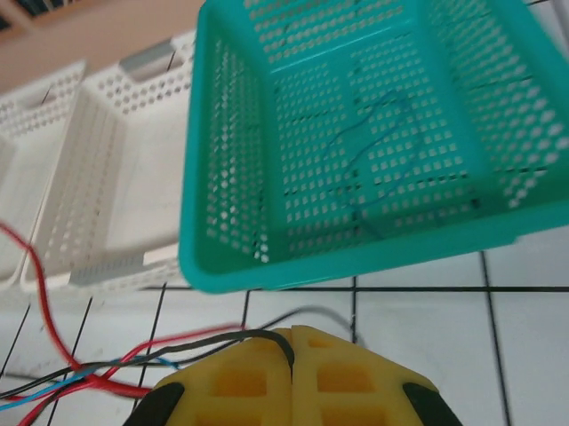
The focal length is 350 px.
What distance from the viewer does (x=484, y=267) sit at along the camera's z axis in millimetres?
267

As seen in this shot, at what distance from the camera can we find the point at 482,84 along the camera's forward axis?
0.283 metres

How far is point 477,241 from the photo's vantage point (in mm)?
180

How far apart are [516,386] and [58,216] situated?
43.9 cm

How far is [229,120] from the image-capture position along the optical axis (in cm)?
34.4

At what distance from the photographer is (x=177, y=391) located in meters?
0.061

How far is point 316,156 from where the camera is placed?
368mm

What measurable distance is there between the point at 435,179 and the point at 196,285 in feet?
0.722

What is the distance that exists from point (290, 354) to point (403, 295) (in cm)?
22.8

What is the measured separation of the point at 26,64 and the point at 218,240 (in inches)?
24.99

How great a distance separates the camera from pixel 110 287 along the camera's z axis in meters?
0.355

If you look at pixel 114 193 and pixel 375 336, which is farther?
pixel 114 193

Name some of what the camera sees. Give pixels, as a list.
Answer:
- black strand (222,336)

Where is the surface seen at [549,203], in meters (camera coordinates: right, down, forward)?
(0.133, -0.007, 0.174)

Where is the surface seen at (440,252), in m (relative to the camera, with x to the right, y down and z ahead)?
(0.083, 0.019, 0.185)

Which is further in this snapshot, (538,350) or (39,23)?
(39,23)

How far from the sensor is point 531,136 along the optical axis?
0.229m

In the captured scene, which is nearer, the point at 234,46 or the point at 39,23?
the point at 234,46
